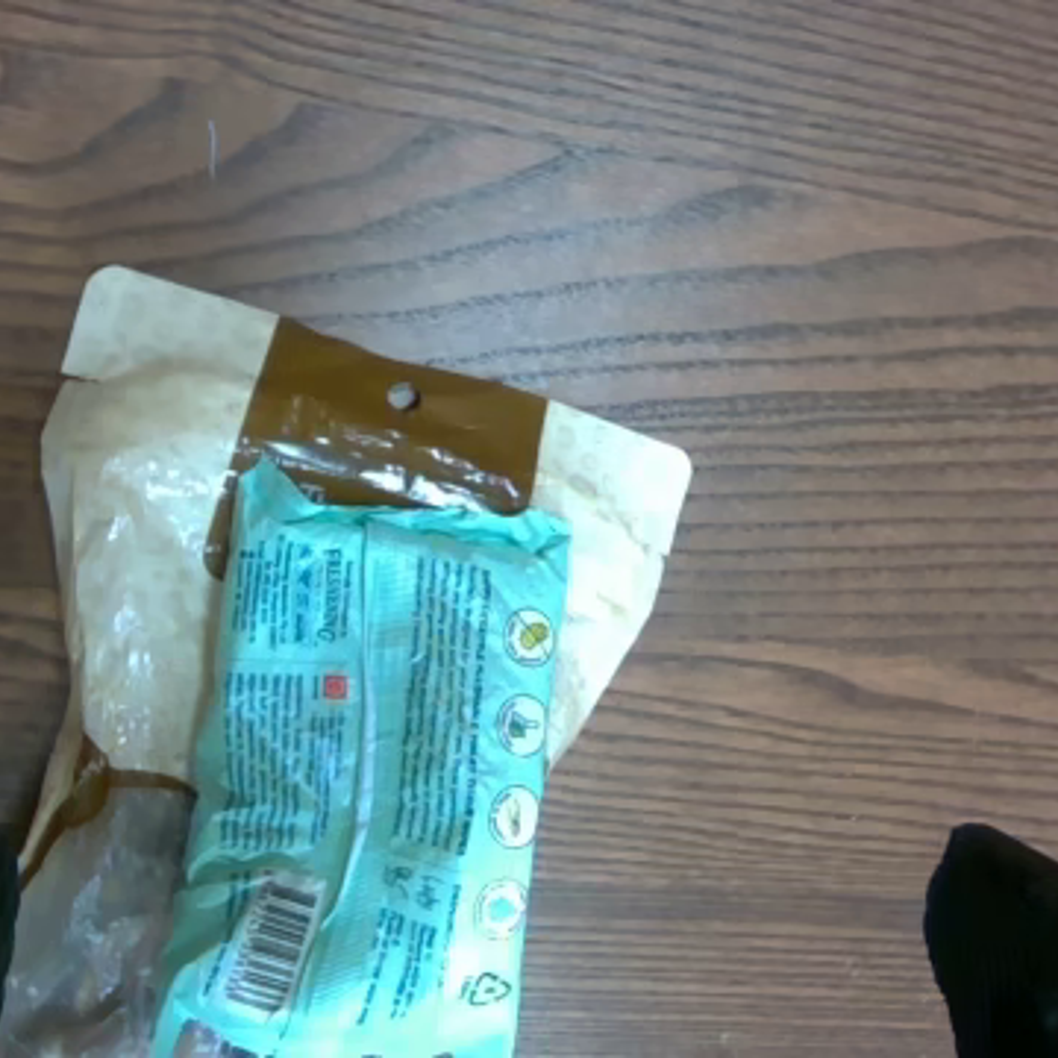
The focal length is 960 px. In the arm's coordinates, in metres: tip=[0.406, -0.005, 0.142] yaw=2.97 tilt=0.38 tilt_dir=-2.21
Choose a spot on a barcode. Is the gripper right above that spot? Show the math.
Barcode: at (274, 930)
Going straight down, the gripper lands at: (363, 631)
Error right in the image ≈ -0.019 m
Error up in the image ≈ -0.062 m
Image right, in the arm's axes = (cos(yaw), sin(yaw)) = (cos(2.97), sin(2.97)) = (-0.985, 0.171)
Image up, in the arm's axes = (-sin(yaw), cos(yaw)) = (-0.171, -0.985)
Move = error right · image right + error up · image up = -0.019 · (-0.985, 0.171) + (-0.062) · (-0.171, -0.985) = (0.029, 0.058) m
New position = tip + move = (0.406, -0.005) + (0.029, 0.058) = (0.435, 0.053) m
Distance to move = √(0.029² + 0.058²) = 0.065 m
Lined up (within 0.02 m)? 0.065 ≥ 0.02, so no
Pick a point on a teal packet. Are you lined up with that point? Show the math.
Teal packet: at (348, 936)
Going straight down, the gripper lands at: (363, 631)
Error right in the image ≈ -0.003 m
Error up in the image ≈ -0.064 m
Image right, in the arm's axes = (cos(yaw), sin(yaw)) = (cos(2.97), sin(2.97)) = (-0.985, 0.171)
Image up, in the arm's axes = (-sin(yaw), cos(yaw)) = (-0.171, -0.985)
Move = error right · image right + error up · image up = -0.003 · (-0.985, 0.171) + (-0.064) · (-0.171, -0.985) = (0.014, 0.063) m
New position = tip + move = (0.406, -0.005) + (0.014, 0.063) = (0.420, 0.058) m
Distance to move = √(0.014² + 0.063²) = 0.065 m
Lined up (within 0.02 m)? 0.065 ≥ 0.02, so no
